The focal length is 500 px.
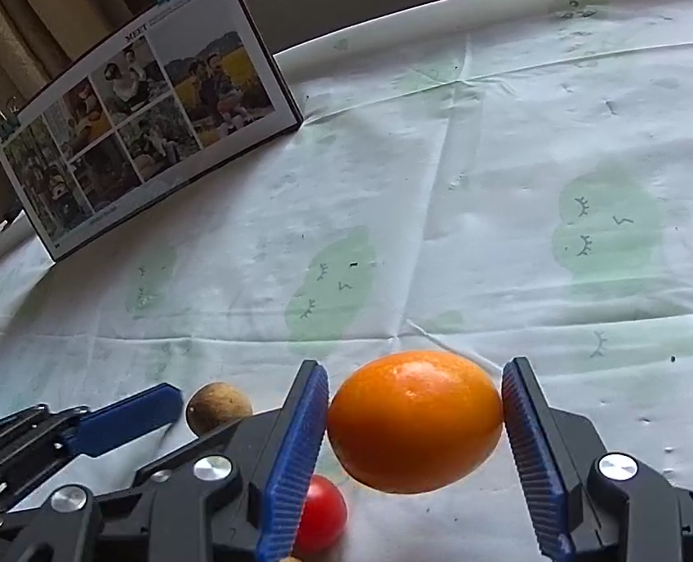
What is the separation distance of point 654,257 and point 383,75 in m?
0.261

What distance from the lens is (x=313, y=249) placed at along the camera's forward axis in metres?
0.257

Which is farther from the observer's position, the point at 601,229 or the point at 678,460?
the point at 601,229

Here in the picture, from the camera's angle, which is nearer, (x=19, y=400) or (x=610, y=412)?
(x=610, y=412)

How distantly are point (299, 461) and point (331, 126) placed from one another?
28.3 cm

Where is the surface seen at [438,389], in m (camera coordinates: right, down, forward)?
(0.020, 0.025, 0.111)

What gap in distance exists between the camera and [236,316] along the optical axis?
0.252 metres

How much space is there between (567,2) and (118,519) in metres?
0.386

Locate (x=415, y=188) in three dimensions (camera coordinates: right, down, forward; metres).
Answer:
(0.034, -0.047, 0.250)

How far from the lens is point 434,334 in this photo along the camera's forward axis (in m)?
0.187

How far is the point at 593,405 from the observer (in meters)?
0.139

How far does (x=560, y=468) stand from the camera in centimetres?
7.5

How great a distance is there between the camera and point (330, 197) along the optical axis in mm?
281

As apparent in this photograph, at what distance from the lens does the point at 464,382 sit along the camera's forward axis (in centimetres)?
11.3

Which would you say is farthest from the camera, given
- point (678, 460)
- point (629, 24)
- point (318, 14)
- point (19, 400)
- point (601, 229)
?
point (318, 14)

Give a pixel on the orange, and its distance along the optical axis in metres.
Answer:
(416, 422), 0.108 metres

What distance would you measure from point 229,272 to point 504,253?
0.155 metres

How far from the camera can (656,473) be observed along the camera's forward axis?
6.8 centimetres
